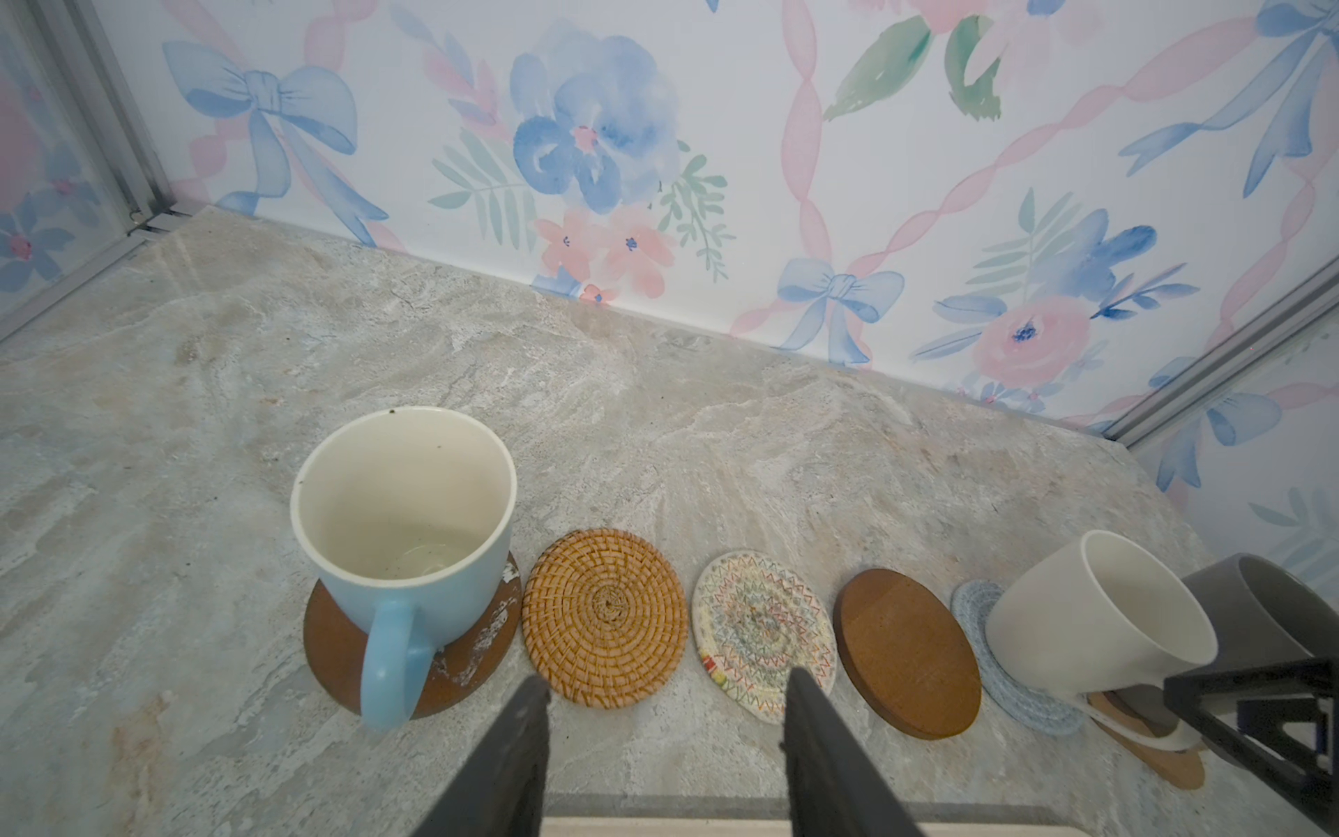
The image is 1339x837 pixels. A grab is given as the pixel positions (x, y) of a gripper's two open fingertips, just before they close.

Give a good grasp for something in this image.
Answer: [[312, 605], [524, 507]]

